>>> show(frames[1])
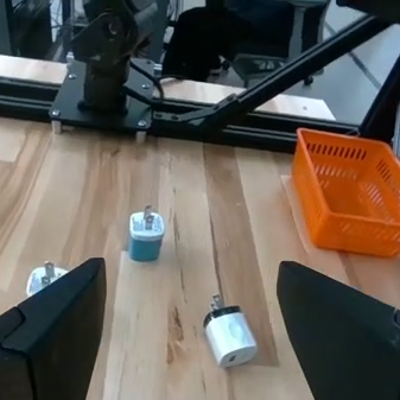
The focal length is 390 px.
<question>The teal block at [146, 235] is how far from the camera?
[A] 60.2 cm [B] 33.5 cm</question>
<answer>[B]</answer>
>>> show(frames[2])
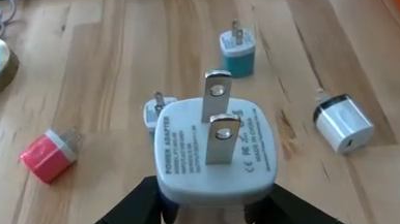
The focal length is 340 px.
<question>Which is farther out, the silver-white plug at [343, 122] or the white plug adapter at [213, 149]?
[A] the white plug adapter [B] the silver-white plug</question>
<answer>[B]</answer>
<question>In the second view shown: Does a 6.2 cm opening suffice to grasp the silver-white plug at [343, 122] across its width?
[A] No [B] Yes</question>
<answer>[B]</answer>
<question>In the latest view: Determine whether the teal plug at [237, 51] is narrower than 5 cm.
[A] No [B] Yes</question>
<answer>[B]</answer>
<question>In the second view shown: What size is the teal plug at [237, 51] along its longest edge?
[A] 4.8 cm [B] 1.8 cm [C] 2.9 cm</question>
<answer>[A]</answer>
